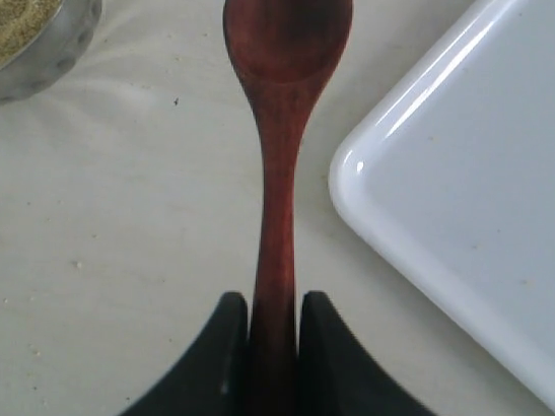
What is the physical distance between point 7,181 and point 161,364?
14.3 centimetres

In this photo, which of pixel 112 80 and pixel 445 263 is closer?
pixel 445 263

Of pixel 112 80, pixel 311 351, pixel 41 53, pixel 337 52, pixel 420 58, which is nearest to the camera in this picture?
pixel 311 351

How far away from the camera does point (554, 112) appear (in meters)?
0.256

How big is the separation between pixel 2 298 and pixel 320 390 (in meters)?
0.258

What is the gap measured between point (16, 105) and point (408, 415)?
30.8 centimetres

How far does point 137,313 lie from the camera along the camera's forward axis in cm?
27.0

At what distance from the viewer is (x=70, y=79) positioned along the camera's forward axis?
0.997ft

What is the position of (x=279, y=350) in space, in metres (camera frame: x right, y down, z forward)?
(0.000, 0.027, 0.096)

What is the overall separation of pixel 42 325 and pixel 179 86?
153 mm

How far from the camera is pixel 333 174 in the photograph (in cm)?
26.1

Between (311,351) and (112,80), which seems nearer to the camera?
(311,351)

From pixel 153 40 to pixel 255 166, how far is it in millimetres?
103

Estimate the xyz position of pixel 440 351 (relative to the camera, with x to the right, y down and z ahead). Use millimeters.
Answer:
(78, 69, 244)

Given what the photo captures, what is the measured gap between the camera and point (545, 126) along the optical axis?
25.5 centimetres

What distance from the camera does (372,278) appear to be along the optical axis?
0.837 feet

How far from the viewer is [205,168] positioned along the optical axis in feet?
0.920

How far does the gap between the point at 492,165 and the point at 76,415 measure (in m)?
0.250

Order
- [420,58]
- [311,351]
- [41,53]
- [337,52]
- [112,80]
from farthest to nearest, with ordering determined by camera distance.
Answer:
[112,80] → [420,58] → [41,53] → [337,52] → [311,351]

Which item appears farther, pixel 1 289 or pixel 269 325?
pixel 1 289

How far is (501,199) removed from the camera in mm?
252

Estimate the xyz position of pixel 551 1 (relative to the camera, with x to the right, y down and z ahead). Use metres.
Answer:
(0.146, -0.110, 0.267)

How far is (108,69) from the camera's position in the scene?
0.988 ft
